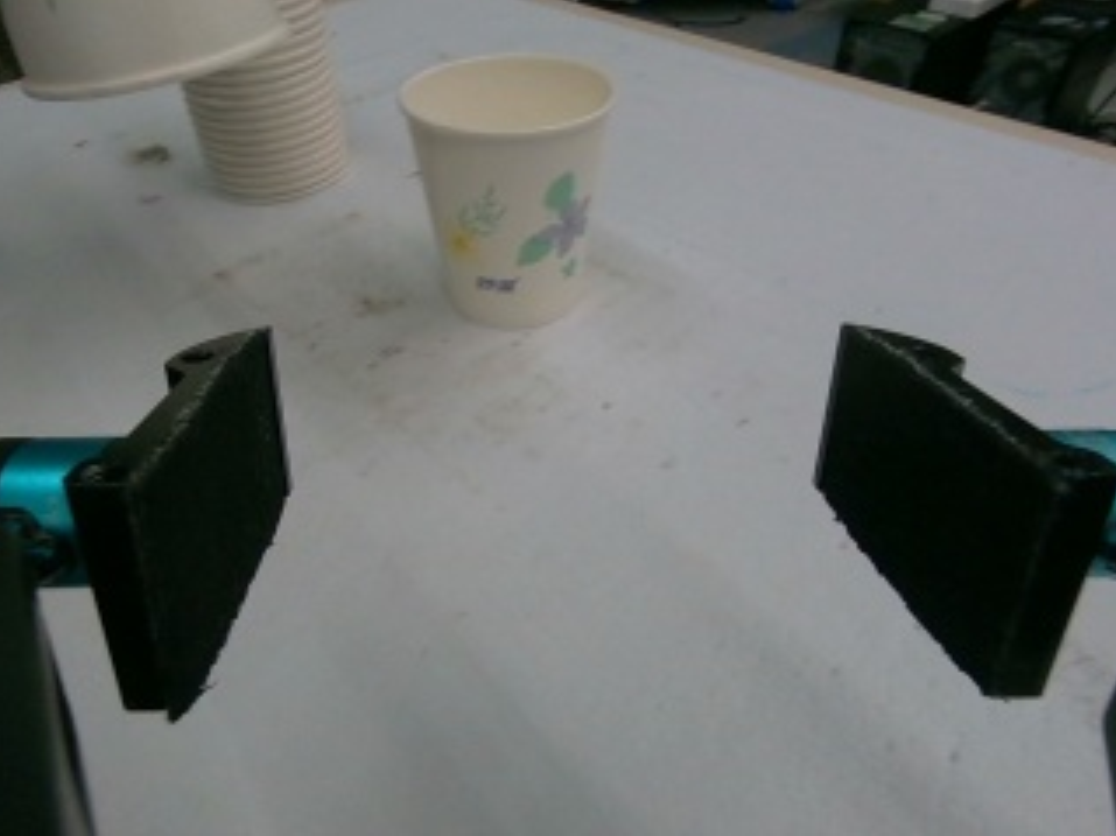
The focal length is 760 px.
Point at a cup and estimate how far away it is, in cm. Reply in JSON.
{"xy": [505, 110], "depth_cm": 28.6}
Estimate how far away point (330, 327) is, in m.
0.296
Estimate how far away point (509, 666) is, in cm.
18.9
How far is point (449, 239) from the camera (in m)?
0.272
